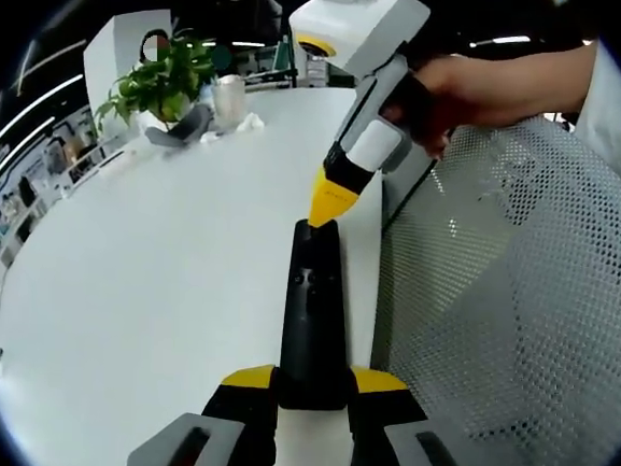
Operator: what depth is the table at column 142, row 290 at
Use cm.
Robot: It's roughly 16.2 cm from the lens.
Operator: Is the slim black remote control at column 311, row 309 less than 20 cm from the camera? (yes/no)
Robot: yes
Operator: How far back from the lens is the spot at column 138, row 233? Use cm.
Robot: Roughly 22.5 cm.
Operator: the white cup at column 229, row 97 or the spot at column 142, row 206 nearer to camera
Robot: Should be the spot at column 142, row 206.
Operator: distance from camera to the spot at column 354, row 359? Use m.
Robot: It's roughly 0.116 m from the lens.
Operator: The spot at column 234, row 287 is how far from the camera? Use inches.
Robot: Around 6.4 in.
